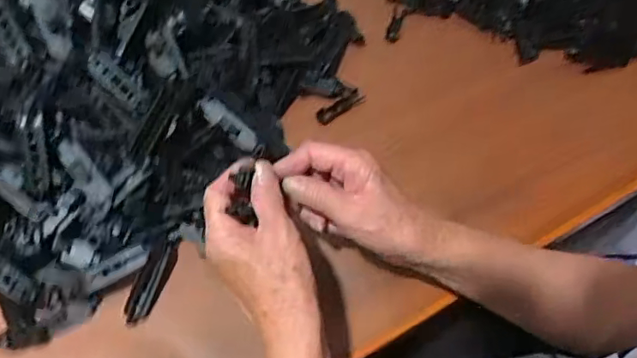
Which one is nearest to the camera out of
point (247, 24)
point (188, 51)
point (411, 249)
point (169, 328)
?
point (411, 249)

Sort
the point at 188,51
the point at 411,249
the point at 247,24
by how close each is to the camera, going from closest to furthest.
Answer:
the point at 411,249, the point at 188,51, the point at 247,24

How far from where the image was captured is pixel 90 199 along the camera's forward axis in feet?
1.45

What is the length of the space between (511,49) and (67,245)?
1.669 feet

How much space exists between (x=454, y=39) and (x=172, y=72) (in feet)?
1.11

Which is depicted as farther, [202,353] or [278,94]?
[278,94]

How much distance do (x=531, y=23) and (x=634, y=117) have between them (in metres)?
0.15

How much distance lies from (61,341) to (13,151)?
15.4 centimetres

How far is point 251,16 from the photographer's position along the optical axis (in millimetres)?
572

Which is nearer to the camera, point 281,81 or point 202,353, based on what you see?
point 202,353

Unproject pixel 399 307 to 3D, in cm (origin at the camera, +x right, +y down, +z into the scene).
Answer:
(6.9, 11.0, 48.2)

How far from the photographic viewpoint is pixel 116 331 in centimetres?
44.6

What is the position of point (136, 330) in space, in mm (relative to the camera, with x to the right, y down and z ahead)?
(-145, 121, 447)

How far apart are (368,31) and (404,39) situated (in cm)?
4.3

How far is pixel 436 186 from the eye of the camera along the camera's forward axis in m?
0.57

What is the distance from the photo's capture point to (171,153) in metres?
0.48

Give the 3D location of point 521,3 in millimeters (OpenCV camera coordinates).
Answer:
(237, -205, 655)

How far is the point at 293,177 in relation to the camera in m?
0.42

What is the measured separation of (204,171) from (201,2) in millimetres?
173

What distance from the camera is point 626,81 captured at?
630 millimetres

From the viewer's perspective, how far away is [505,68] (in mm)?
633

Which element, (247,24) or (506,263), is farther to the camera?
(247,24)

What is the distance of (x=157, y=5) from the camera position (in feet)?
1.63
